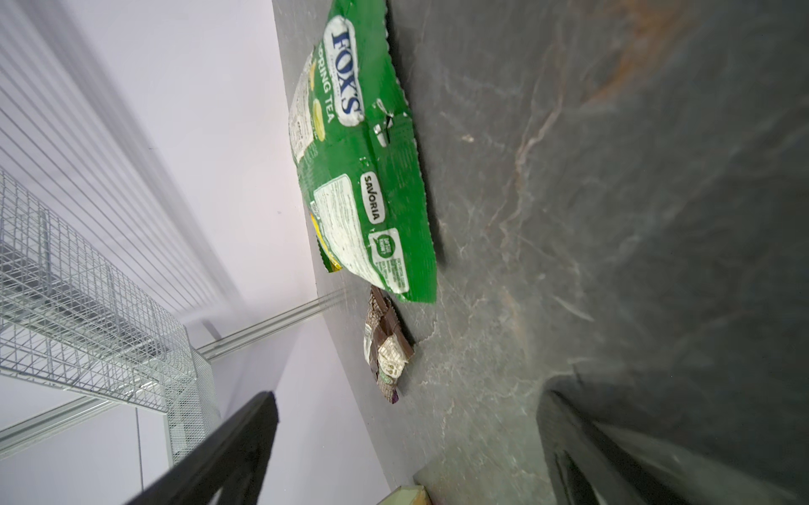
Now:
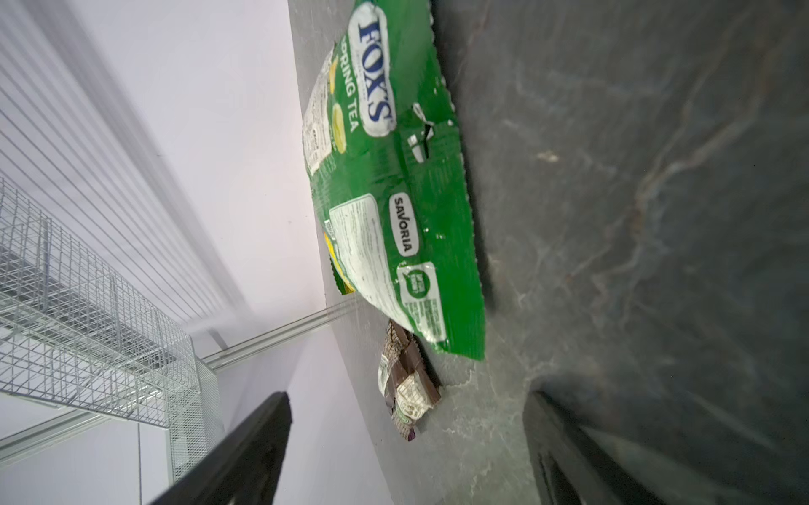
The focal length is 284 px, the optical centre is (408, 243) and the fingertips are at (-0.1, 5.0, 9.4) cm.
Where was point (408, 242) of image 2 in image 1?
[376, 212]
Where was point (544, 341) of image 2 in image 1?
[477, 281]
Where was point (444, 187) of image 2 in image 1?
[402, 166]
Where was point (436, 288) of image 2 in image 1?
[400, 249]
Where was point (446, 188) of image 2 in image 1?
[404, 167]
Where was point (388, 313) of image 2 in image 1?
[364, 275]
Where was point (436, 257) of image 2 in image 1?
[399, 223]
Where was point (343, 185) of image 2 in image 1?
[323, 169]
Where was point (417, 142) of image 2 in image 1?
[381, 130]
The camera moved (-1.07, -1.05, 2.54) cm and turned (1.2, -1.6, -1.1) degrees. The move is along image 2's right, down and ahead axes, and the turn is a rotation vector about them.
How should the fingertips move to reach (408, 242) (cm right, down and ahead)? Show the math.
Same point in image 1: (376, 212)
Lens distortion: small
With the camera's turn undone = (376, 212) rotated by (-1.2, 1.6, 1.1) degrees = (385, 218)
Shift in y = 218 - 242 = -24 px
Pixels from centre = 218 - 243 = -25 px
Depth = (focal length * move down - pixels from centre * move ahead) / shift = (284 * (-1.05) - (-25) * 2.54) / (-24) = (-298.2 - (-63.5)) / (-24) = -234.7 / (-24) = 9.8 cm
Right of the camera = (x - centre x) * depth / focal length = (408 - 408) * 9.8 / 284 = 0.0 cm
Down from the camera = (y - centre y) * depth / focal length = (242 - 243) * 9.8 / 284 = 0.0 cm
Offset = (right, down, depth) - fingertips = (0.0, 0.0, 9.8) - (-0.1, 5.0, 9.4) = (0.1, -5.0, 0.4) cm
Between the fingers? no
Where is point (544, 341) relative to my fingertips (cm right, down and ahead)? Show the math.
Same point in image 1: (477, 281)
Lens distortion: small
With the camera's turn undone = (477, 281) rotated by (-1.2, 1.6, 1.1) degrees = (485, 289)
Shift in x = 485 - 544 = -59 px
Pixels from centre = 485 - 408 = 77 px
Depth = (focal length * move right - pixels from centre * move ahead) / shift = (284 * (-1.07) - 77 * 2.54) / (-59) = (-303.88 - 195.58) / (-59) = -499.46 / (-59) = 8.5 cm
Right of the camera ~ 4.0 cm
Down from the camera ~ 2.7 cm
Offset = (right, down, depth) - fingertips = (4.0, 2.7, 8.5) - (-0.1, 5.0, 9.4) = (4.1, -2.3, -0.9) cm
Between the fingers? no
